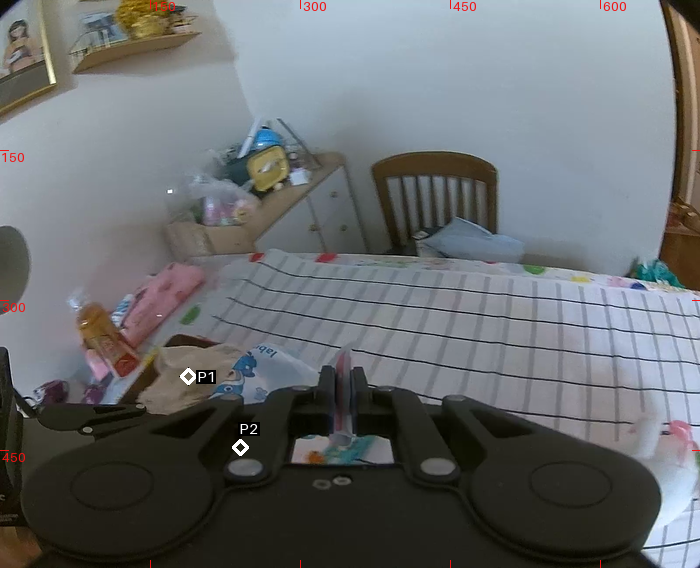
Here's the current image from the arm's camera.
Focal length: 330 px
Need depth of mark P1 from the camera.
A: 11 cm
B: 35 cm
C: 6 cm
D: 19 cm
B
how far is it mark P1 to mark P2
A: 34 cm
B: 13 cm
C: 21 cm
A
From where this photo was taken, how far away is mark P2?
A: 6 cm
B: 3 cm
A
